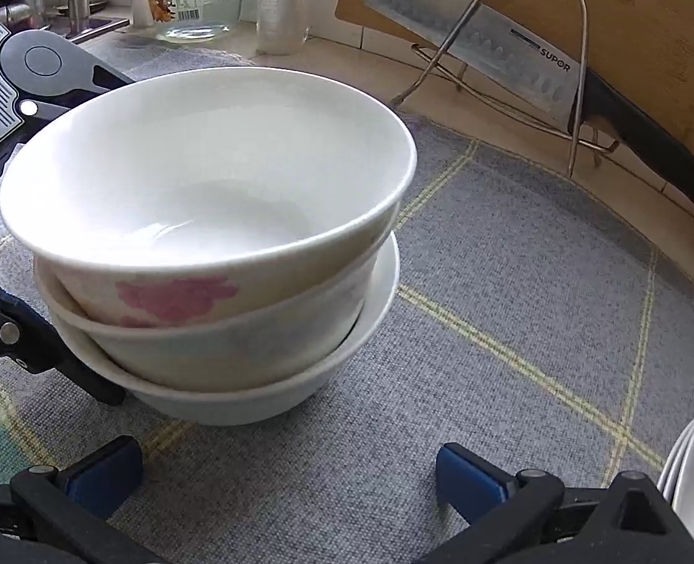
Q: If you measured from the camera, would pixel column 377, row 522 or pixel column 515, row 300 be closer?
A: pixel column 377, row 522
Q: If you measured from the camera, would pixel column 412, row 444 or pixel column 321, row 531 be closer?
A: pixel column 321, row 531
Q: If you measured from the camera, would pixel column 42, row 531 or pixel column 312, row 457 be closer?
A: pixel column 42, row 531
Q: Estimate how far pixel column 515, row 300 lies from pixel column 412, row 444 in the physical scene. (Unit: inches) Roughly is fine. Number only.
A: 4
